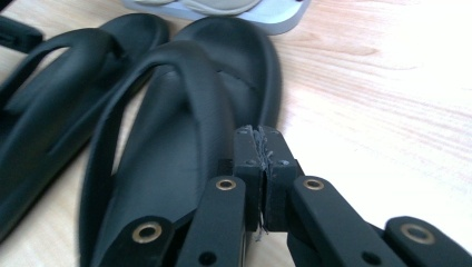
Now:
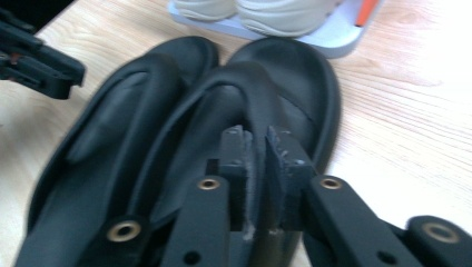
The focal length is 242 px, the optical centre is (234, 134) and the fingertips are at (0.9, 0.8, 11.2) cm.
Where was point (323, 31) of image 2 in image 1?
[264, 7]
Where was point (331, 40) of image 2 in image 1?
[273, 16]
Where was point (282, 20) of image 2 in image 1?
out of view
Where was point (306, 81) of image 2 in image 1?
[247, 57]
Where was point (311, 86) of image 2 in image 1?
[251, 60]
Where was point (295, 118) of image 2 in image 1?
[237, 90]
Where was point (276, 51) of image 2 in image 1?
[216, 30]
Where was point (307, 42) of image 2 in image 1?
[248, 19]
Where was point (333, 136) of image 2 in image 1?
[276, 109]
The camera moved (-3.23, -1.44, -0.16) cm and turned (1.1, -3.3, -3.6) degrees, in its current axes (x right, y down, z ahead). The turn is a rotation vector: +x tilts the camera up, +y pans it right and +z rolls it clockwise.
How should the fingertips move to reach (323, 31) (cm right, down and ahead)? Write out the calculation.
Same point in image 1: (264, 7)
Lens distortion: small
Corrected for the turn = (264, 7) rotated by (-1.1, 3.3, 3.6) degrees = (286, 14)
Shift in x = 286 - 323 = -37 px
Pixels from centre = 286 - 234 = 52 px
Depth = (focal length × move right - pixels from centre × move ahead) / shift = (242 × (-3.23) - 52 × (-0.16)) / (-37) = (-781.66 - (-8.32)) / (-37) = -773.34 / (-37) = 20.9 cm
Right of the camera = (x - centre x) × depth / focal length = (323 - 234) × 20.9 / 242 = 7.7 cm
Down from the camera = (y - centre y) × depth / focal length = (31 - 134) × 20.9 / 242 = -8.9 cm
From the fingertips = (right, down, depth) - fingertips = (7.7, -8.9, 20.9) - (0.9, 0.8, 11.2) = (6.8, -9.7, 9.7) cm
Between the fingers? no
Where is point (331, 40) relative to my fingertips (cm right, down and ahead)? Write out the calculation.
Same point in image 1: (273, 16)
Lens distortion: small
Corrected for the turn = (273, 16) rotated by (-1.1, 3.3, 3.6) degrees = (294, 23)
Shift in x = 294 - 331 = -37 px
Pixels from centre = 294 - 234 = 60 px
Depth = (focal length × move right - pixels from centre × move ahead) / shift = (242 × (-3.23) - 60 × (-0.16)) / (-37) = (-781.66 - (-9.6)) / (-37) = -772.06 / (-37) = 20.9 cm
Right of the camera = (x - centre x) × depth / focal length = (331 - 234) × 20.9 / 242 = 8.4 cm
Down from the camera = (y - centre y) × depth / focal length = (40 - 134) × 20.9 / 242 = -8.1 cm
From the fingertips = (right, down, depth) - fingertips = (8.4, -8.1, 20.9) - (0.9, 0.8, 11.2) = (7.5, -8.9, 9.7) cm
Between the fingers? no
